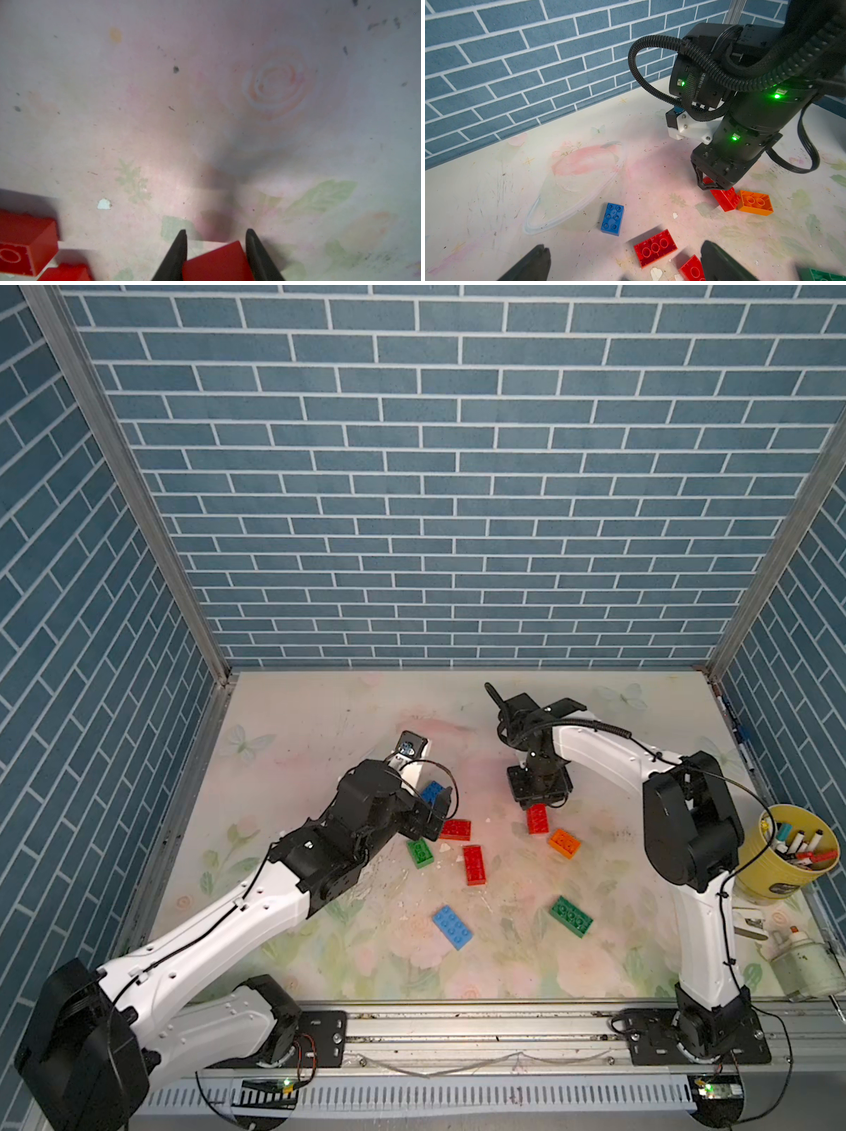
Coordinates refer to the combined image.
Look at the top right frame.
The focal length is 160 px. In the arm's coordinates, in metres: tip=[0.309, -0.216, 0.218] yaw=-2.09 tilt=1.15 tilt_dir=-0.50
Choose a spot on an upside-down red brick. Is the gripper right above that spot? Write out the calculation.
Upside-down red brick: at (655, 247)
Where the gripper would land: (630, 276)
Gap right in the image ~ 0.042 m
Gap up in the image ~ 0.035 m
Image right, in the arm's axes = (cos(yaw), sin(yaw)) = (cos(-2.09), sin(-2.09)) = (-0.496, -0.868)
Image up, in the arm's axes = (-sin(yaw), cos(yaw)) = (0.868, -0.496)
Move = gap right * image right + gap up * image up = 0.042 * (-0.496, -0.868) + 0.035 * (0.868, -0.496) = (0.010, -0.054) m
Target = tip + move = (0.309, -0.216) + (0.010, -0.054) = (0.319, -0.270) m
Distance to move = sqrt(0.010**2 + (-0.054)**2) = 0.055 m
Lined up (within 0.02 m)? 0.055 >= 0.02, so no
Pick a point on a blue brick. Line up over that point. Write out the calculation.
Blue brick: at (612, 218)
Where the gripper would land: (630, 276)
Gap right in the image ~ -0.031 m
Gap up in the image ~ 0.078 m
Image right, in the arm's axes = (cos(yaw), sin(yaw)) = (cos(-2.09), sin(-2.09)) = (-0.496, -0.868)
Image up, in the arm's axes = (-sin(yaw), cos(yaw)) = (0.868, -0.496)
Move = gap right * image right + gap up * image up = -0.031 * (-0.496, -0.868) + 0.078 * (0.868, -0.496) = (0.083, -0.012) m
Target = tip + move = (0.309, -0.216) + (0.083, -0.012) = (0.392, -0.228) m
Distance to move = sqrt(0.083**2 + (-0.012)**2) = 0.084 m
Lined up before moving (within 0.02 m)? 0.084 >= 0.02, so no
